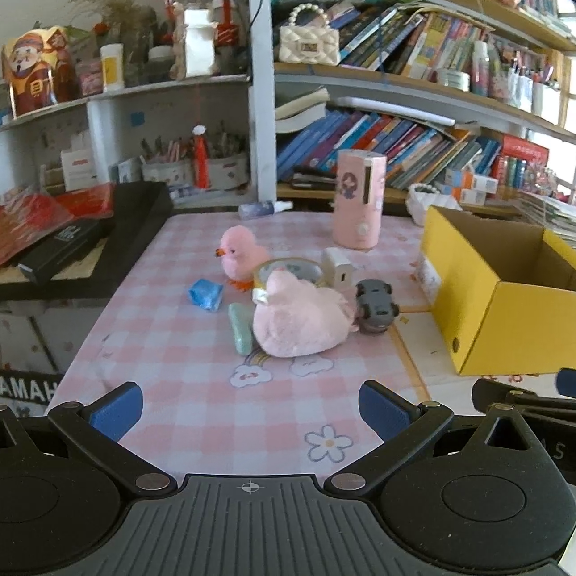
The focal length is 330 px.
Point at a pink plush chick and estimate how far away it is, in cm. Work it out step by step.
Pixel: (239, 250)
Edge pixels: (224, 271), (257, 244)
Size in the image = √((257 − 224)² + (271 − 244)²) = 43 px
Physical size ≈ 5.5 cm
Distance from the camera = focal length × physical size / size in the image = 330 × 5.5 / 43 = 42.2 cm
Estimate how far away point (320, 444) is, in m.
0.253
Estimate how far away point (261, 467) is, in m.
0.238
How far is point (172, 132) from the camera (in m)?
0.869
